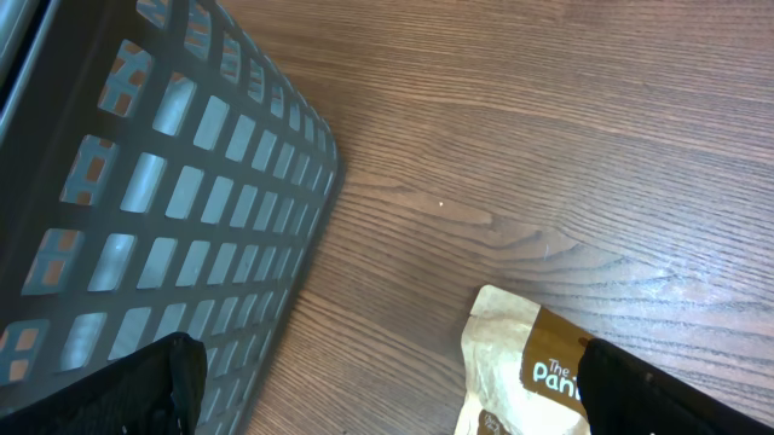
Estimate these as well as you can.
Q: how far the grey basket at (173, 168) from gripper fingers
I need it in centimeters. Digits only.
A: 13.8
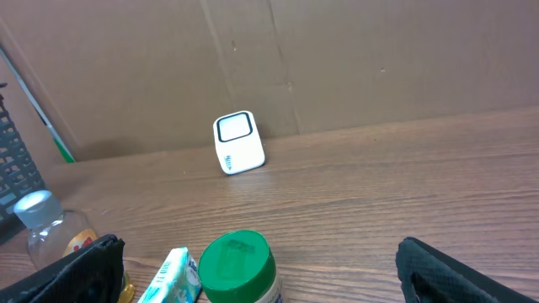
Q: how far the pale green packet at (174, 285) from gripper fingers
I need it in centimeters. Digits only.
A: 22.7
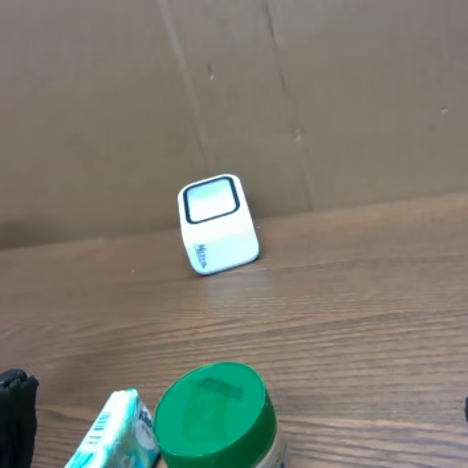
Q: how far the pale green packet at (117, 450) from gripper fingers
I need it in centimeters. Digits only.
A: 22.7
